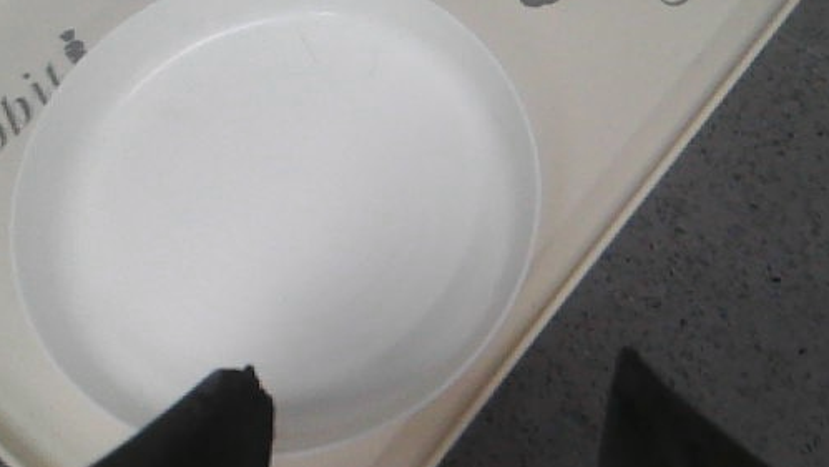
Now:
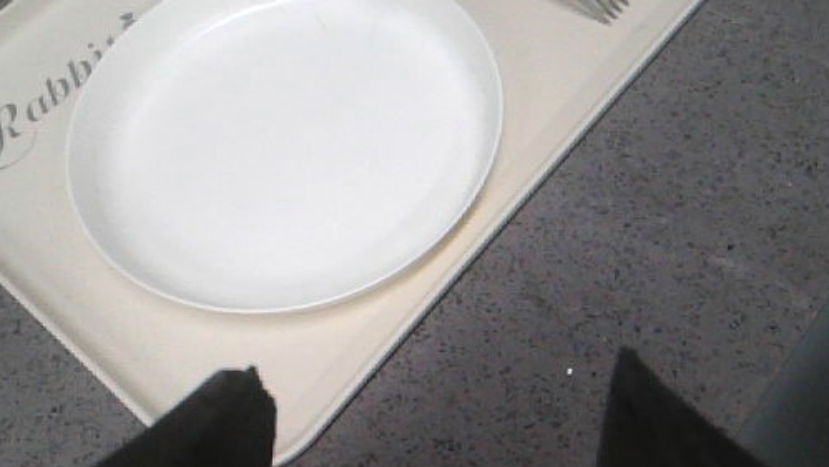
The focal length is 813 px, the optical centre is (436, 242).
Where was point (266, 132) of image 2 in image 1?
[254, 196]
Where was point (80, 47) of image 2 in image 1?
[14, 78]
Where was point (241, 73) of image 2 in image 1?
[219, 116]
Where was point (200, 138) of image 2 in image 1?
[174, 204]
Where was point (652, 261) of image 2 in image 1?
[712, 370]
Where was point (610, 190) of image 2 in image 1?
[663, 276]
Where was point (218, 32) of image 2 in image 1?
[187, 60]
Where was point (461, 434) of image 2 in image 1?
out of view
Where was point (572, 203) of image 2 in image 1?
[618, 293]
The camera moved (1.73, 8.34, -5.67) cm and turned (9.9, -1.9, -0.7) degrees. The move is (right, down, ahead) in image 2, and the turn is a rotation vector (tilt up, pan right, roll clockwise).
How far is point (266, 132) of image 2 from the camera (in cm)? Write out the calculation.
Same point in image 1: (254, 196)
Lens distortion: small
Corrected for the turn = (254, 196) rotated by (-9.9, 1.9, 0.7) degrees = (281, 335)
Parallax in y = 335 - 132 = 203 px
Pixels from centre = 335 - 242 = 93 px
Depth = (focal length * move down - pixels from centre * move ahead) / parallax = (813 * 8.34 - 93 * (-5.67)) / 203 = (6780.42 - (-527.31)) / 203 = 7307.73 / 203 = 36.0 cm
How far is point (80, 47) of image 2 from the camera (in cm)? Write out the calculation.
Same point in image 1: (14, 78)
Lens distortion: small
Corrected for the turn = (14, 78) rotated by (-9.9, 1.9, 0.7) degrees = (57, 217)
Parallax in y = 217 - 47 = 170 px
Pixels from centre = 217 - 242 = -25 px
Depth = (focal length * move down - pixels from centre * move ahead) / parallax = (813 * 8.34 - (-25) * (-5.67)) / 170 = (6780.42 - 141.75) / 170 = 6638.67 / 170 = 39.1 cm
